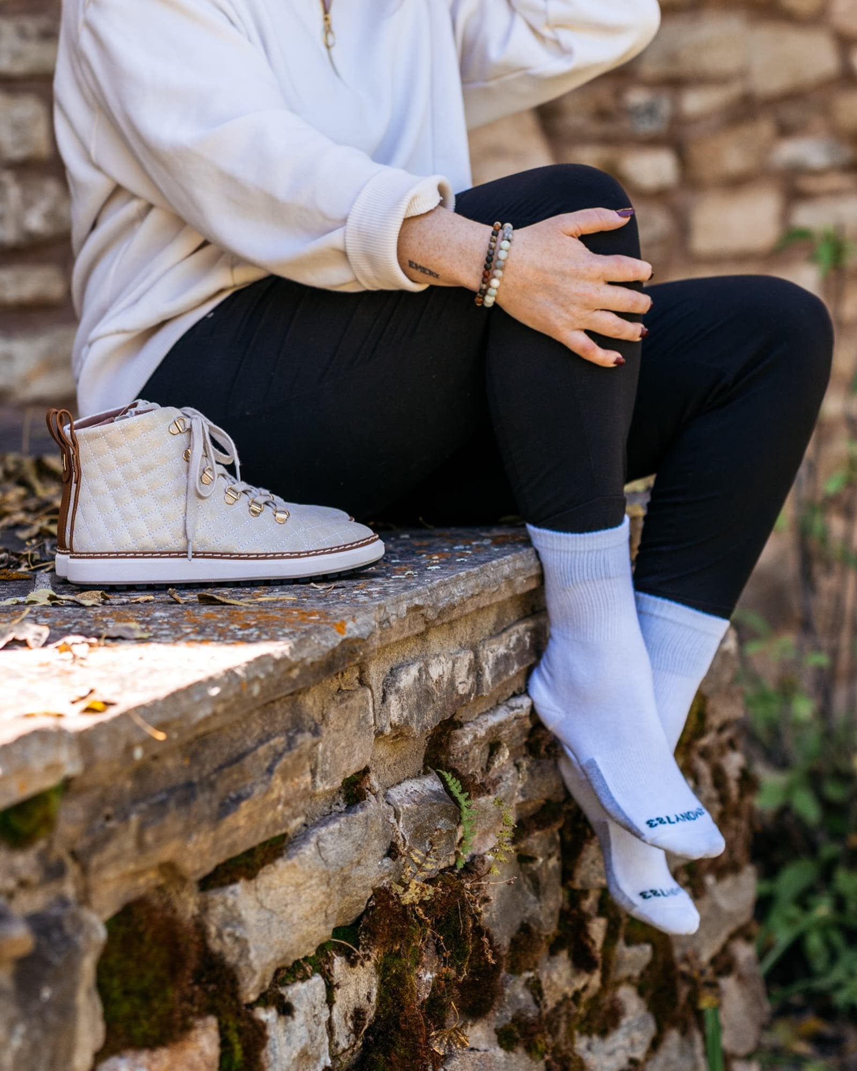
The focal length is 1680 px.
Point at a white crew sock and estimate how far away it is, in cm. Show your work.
Location: (611, 691)
Edge pixels: (559, 533), (665, 848)
Size in pixels = √((665 − 559)² + (848 − 533)²) = 332 px
Actual size ≈ 28.8 cm
Distance = focal length × actual size / size in pixels = 1680 × 28.8 / 332 = 145.7 cm
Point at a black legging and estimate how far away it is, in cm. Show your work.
Location: (526, 399)
Edge pixels: (156, 373), (810, 426)
Size in pixels = √((810 − 156)² + (426 − 373)²) = 656 px
Actual size ≈ 57.7 cm
Distance = focal length × actual size / size in pixels = 1680 × 57.7 / 656 = 147.8 cm
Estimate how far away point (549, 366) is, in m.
1.40
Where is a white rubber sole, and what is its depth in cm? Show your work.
Location: (214, 567)
Edge pixels: (57, 573), (381, 554)
Size in pixels = √((381 − 57)² + (573 − 554)²) = 325 px
Actual size ≈ 25.9 cm
Distance = focal length × actual size / size in pixels = 1680 × 25.9 / 325 = 133.9 cm
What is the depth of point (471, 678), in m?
1.46
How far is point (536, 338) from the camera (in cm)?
140.2
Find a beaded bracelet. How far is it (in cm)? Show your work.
Location: (490, 266)
Edge pixels: (485, 307), (505, 223)
Size in pixels = √((505 − 485)² + (307 − 223)²) = 86 px
Actual size ≈ 7.1 cm
Distance = focal length × actual size / size in pixels = 1680 × 7.1 / 86 = 138.7 cm
